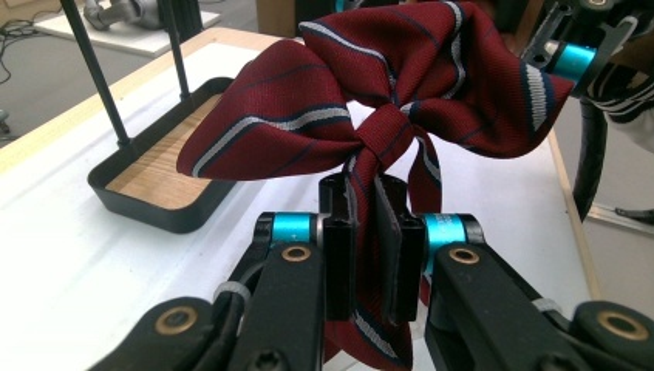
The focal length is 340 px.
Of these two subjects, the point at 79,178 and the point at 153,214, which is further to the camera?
the point at 79,178

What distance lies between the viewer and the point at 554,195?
33.1 centimetres

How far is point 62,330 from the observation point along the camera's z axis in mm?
209

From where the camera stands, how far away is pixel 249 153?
9.2cm

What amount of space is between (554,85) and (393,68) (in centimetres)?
5.6

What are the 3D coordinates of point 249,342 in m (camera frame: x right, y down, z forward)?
(-0.011, 0.023, 0.049)

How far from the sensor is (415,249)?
0.255ft

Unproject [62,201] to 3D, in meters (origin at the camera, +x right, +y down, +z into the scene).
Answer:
(-0.225, 0.014, 0.282)

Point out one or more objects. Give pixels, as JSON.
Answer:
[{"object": "striped bow tie", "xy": [387, 85]}]

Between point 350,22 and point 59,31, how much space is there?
8.329 ft

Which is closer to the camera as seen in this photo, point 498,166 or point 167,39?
point 498,166

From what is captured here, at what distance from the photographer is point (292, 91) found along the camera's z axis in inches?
3.69

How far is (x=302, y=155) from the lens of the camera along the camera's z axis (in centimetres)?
9.0

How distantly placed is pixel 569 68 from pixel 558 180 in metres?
0.194

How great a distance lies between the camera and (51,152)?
324mm

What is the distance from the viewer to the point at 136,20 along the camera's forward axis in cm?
191.3

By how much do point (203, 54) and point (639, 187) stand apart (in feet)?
5.444

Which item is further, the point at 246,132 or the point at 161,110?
the point at 161,110
